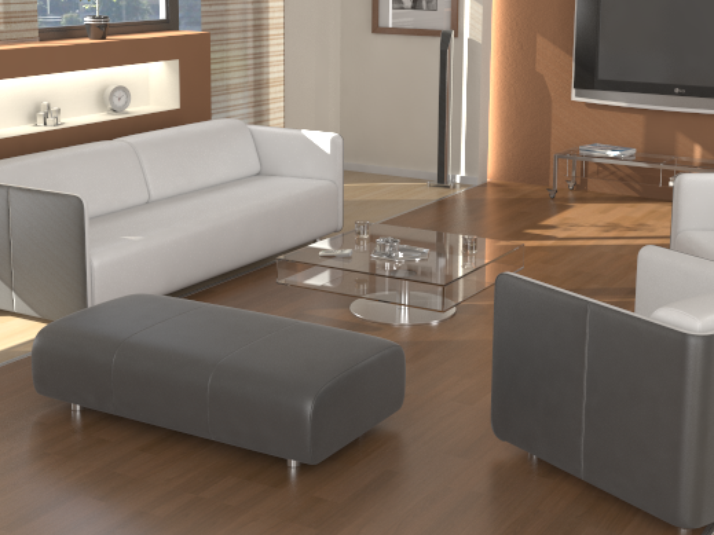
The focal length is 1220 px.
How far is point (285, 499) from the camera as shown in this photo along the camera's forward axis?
13.2ft

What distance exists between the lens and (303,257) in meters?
5.85

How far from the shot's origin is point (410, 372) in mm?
5207

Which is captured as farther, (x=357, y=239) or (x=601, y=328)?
(x=357, y=239)

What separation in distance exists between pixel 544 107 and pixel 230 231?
3489 mm

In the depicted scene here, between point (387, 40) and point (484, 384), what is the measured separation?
4.82 meters

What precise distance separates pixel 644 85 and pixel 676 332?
17.2 ft

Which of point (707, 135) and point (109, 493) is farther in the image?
point (707, 135)

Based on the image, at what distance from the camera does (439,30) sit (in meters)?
9.06

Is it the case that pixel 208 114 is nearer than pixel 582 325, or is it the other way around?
pixel 582 325

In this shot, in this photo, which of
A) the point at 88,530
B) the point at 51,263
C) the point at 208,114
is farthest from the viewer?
the point at 208,114

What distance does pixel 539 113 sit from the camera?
9.09 m

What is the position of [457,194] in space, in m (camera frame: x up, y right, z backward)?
(0.53, 0.73, -8.84)

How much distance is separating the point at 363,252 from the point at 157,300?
4.27 feet

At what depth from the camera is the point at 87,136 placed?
7120 mm

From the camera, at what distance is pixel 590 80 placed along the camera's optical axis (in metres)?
8.73

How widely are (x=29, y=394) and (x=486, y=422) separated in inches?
71.4

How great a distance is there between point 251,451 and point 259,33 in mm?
4777

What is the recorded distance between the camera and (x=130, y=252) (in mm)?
5773

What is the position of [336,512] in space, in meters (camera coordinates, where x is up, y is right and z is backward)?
(-0.77, -0.06, -3.95)

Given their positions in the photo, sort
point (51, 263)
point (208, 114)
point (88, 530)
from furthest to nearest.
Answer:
1. point (208, 114)
2. point (51, 263)
3. point (88, 530)

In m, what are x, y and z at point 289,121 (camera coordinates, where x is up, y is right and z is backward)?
(1.09, -0.50, -9.09)

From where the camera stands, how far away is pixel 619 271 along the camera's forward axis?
6801 mm
